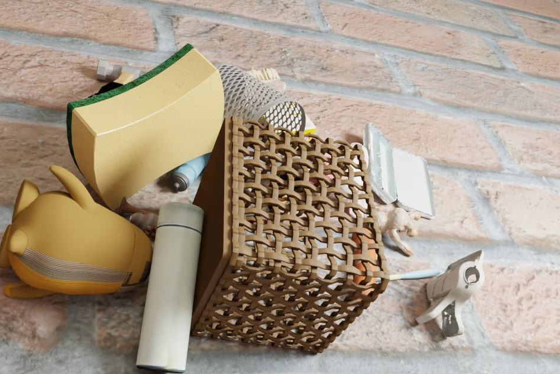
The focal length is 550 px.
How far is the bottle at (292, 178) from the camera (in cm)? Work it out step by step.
Opposite edges: (288, 149), (288, 211)
Actual size across the line of sight ≈ 11.8 cm
Size in the image = 211 - 149 = 62 px
Depth = focal length · actual size / size in the image = 550 · 11.8 / 62 = 104.7 cm
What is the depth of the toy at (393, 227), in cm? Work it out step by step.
Opposite edges: (404, 209), (404, 254)
Actual size across the line of sight ≈ 8.5 cm
Size in the image = 254 - 209 = 45 px
Depth = focal length · actual size / size in the image = 550 · 8.5 / 45 = 103.9 cm
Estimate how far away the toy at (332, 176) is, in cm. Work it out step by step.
Opposite edges: (305, 136), (374, 209)
Actual size across the line of sight ≈ 18.8 cm
Size in the image = √((374 - 305)² + (209 - 136)²) = 100 px
Depth = focal length · actual size / size in the image = 550 · 18.8 / 100 = 103.4 cm
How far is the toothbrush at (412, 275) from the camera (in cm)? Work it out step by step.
Opposite edges: (389, 278), (441, 272)
Actual size across the line of sight ≈ 9.6 cm
Size in the image = √((441 - 389)² + (278 - 272)²) = 52 px
Depth = focal length · actual size / size in the image = 550 · 9.6 / 52 = 101.5 cm
